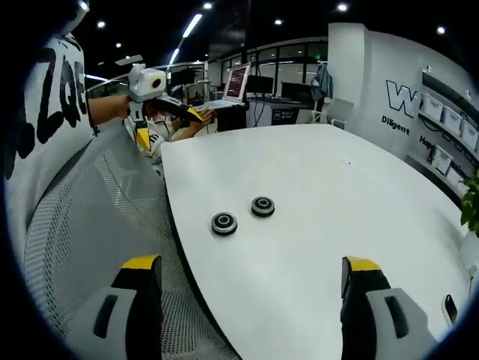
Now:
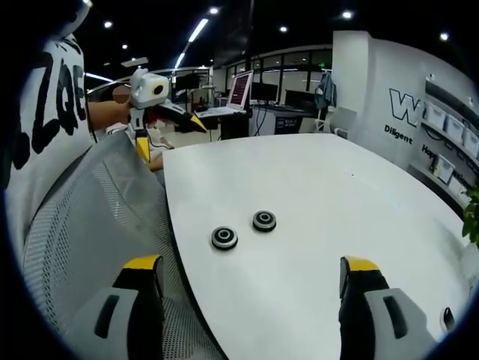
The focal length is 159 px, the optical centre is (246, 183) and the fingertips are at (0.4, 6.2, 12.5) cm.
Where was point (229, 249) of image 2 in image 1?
[228, 234]
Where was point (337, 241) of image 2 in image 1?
[335, 231]
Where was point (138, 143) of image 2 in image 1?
[138, 134]
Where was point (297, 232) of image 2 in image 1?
[295, 218]
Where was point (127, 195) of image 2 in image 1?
[128, 190]
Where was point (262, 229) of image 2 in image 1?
[261, 214]
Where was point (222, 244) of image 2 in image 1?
[222, 229]
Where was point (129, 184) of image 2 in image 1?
[130, 179]
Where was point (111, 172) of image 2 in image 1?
[112, 165]
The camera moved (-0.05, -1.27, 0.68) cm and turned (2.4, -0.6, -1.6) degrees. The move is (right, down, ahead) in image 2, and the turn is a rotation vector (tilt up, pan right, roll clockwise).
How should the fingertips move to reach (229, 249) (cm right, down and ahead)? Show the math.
Match in image 1: (228, 234)
Lens distortion: small
Corrected for the turn = (228, 234) rotated by (-2.4, 0.6, 1.6) degrees = (228, 241)
Parallax in y = 241 - 249 = -8 px, too small to triangulate
Estimated depth ≈ 24.0 cm
Right of the camera ≈ -2.8 cm
Down from the camera ≈ 10.6 cm
Offset = (right, down, depth) - fingertips = (-2.8, 10.6, 24.0) - (0.4, 6.2, 12.5) = (-3.2, 4.4, 11.5) cm
Between the fingers? no
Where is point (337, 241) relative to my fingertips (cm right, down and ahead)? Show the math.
Match in image 1: (335, 231)
Lens distortion: too large to triangulate
Estimated depth ≈ 25.5 cm
Right of the camera ≈ 17.4 cm
Down from the camera ≈ 11.1 cm
Offset = (right, down, depth) - fingertips = (17.4, 11.1, 25.5) - (0.4, 6.2, 12.5) = (17.0, 4.9, 13.0) cm
Between the fingers? no
